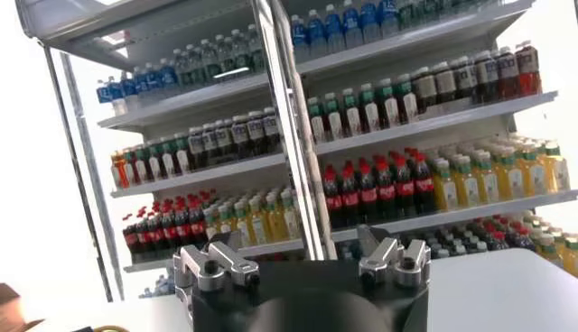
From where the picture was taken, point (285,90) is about 1085 millimetres away.
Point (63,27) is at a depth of 1258 millimetres.
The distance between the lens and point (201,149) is 1317 millimetres.
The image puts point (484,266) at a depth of 567 millimetres.
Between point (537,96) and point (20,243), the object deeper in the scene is point (20,243).
